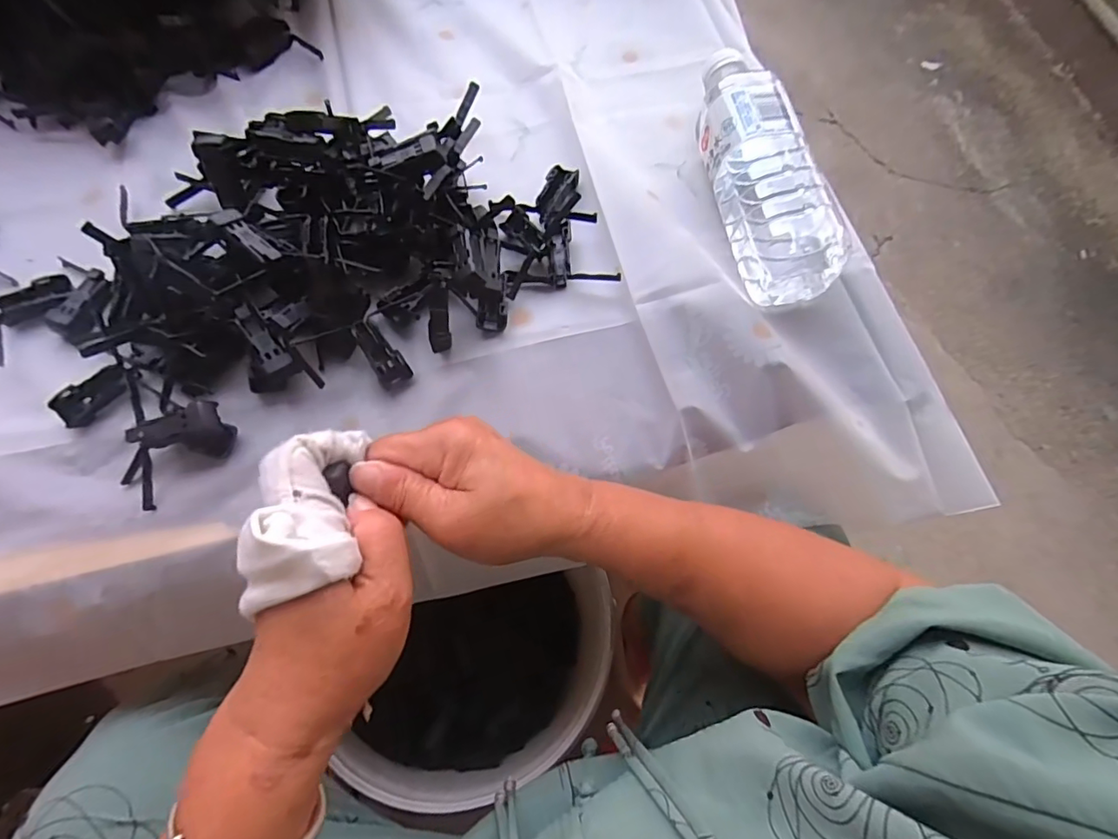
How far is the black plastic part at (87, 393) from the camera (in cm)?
32.9
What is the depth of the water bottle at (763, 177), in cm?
38.4
